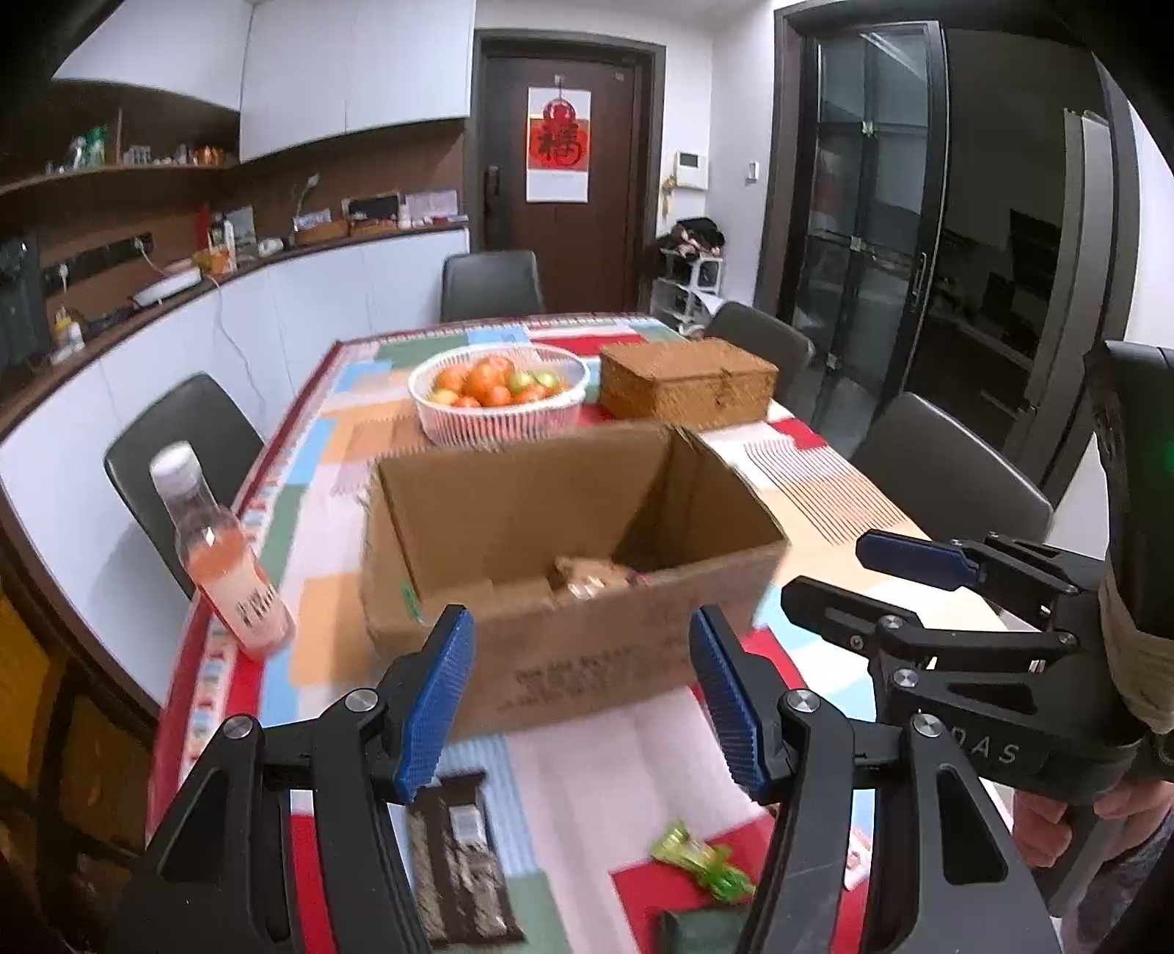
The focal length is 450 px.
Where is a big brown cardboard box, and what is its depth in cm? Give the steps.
Position in the image: (475, 528)
Edge pixels: (555, 438), (594, 711)
Size in the image = sqrt((594 - 555)**2 + (711 - 438)**2) = 276 px
Actual size ~ 19.7 cm
Distance from the camera = focal length * actual size / size in the image = 450 * 19.7 / 276 = 32.1 cm
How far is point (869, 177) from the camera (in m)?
1.097
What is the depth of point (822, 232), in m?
1.445
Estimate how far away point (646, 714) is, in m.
0.308
